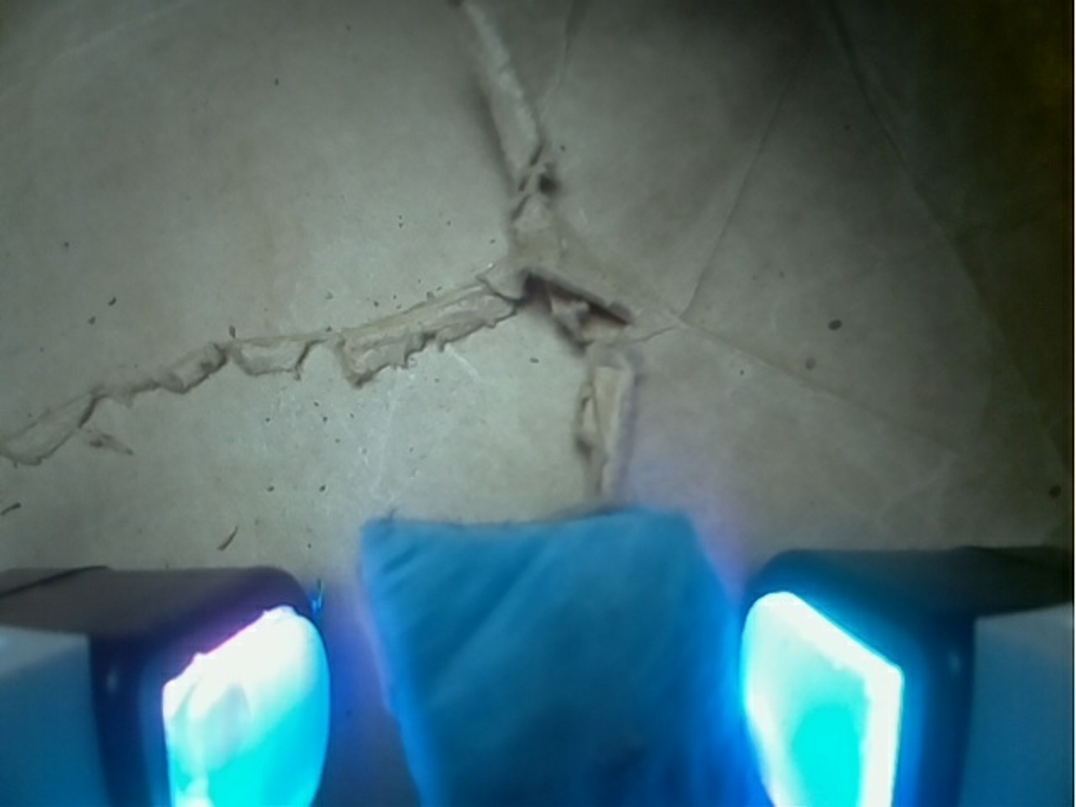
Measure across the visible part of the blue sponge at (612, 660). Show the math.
True span ≈ 4.1 cm
Edge pixels: (386, 670), (735, 656)
Span in the image = √((735 − 386)² + (670 − 656)²) = 349 px
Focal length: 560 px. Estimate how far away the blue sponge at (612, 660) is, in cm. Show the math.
Distance = focal length × true span ÷ span in the image = 560 × 4.1 ÷ 349 = 6.6 cm
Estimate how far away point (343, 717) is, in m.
0.06
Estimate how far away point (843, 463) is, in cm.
6.4
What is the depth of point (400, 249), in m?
0.07
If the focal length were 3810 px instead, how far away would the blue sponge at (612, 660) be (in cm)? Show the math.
Distance = focal length × true span ÷ span in the image = 3810 × 4.1 ÷ 349 = 44.8 cm
